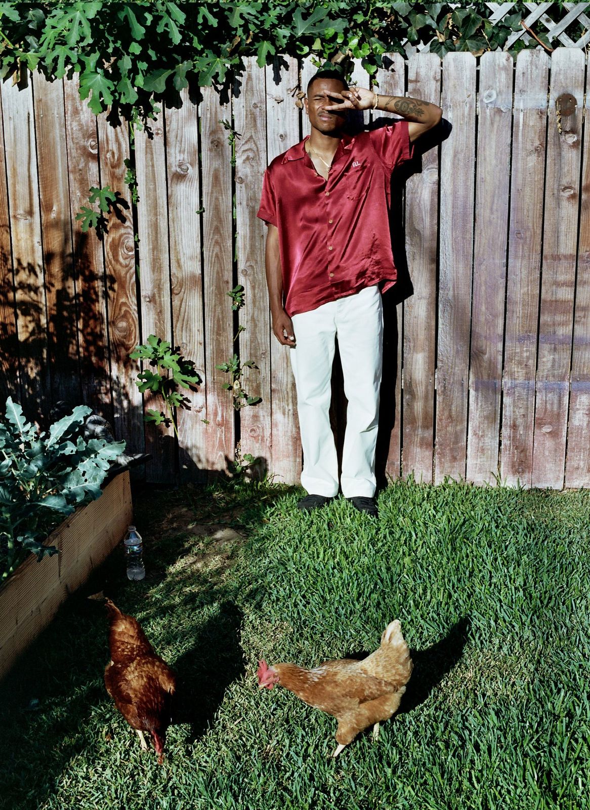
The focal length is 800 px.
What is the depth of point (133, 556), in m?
4.05
